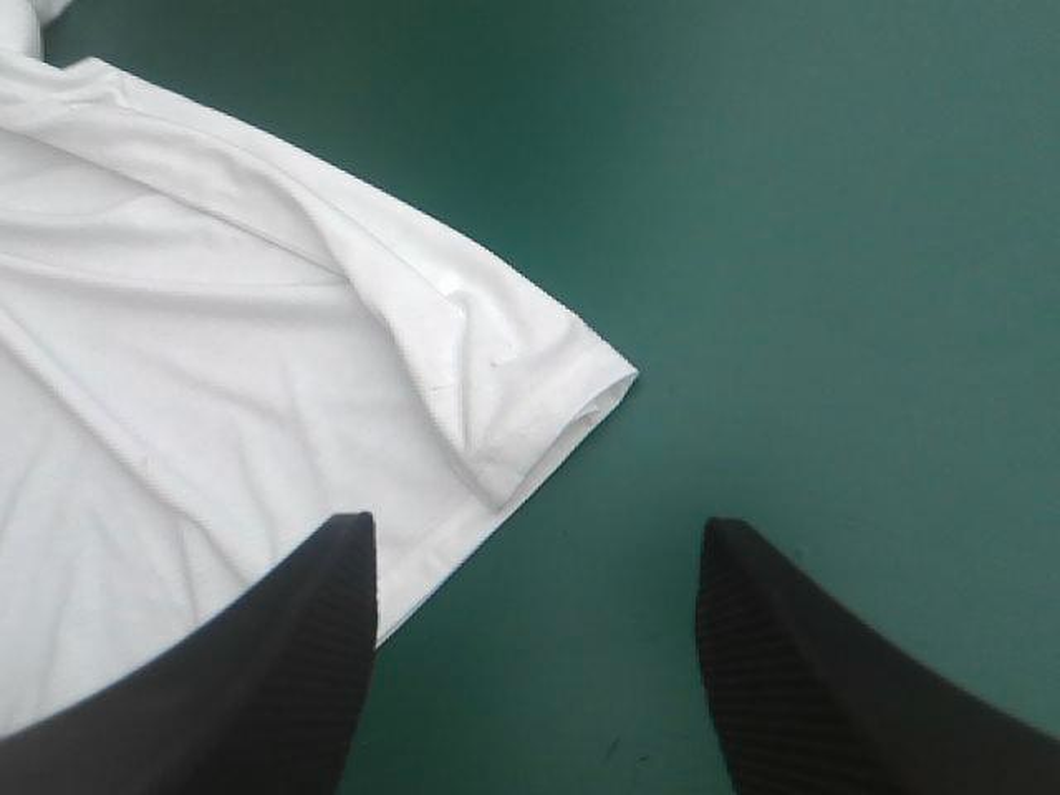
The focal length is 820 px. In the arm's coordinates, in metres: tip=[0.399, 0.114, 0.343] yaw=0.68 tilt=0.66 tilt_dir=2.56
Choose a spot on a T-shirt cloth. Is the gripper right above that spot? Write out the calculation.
T-shirt cloth: pixel (252, 348)
Spot straight below the gripper: (654, 579)
Offset right in the image ≈ -0.199 m
Offset up in the image ≈ 0.110 m
Image right, in the arm's axes = (cos(yaw), sin(yaw)) = (cos(0.68), sin(0.68)) = (0.778, 0.629)
Image up, in the arm's axes = (-sin(yaw), cos(yaw)) = (-0.629, 0.778)
Move = offset right · image right + offset up · image up = -0.199 · (0.778, 0.629) + 0.110 · (-0.629, 0.778) = (-0.224, -0.040) m
Target = tip + move = (0.399, 0.114) + (-0.224, -0.040) = (0.175, 0.074) m
Length of the move = √((-0.224)² + (-0.040)²) = 0.228 m
Lined up (within 0.02 m)? 0.228 ≥ 0.02, so no
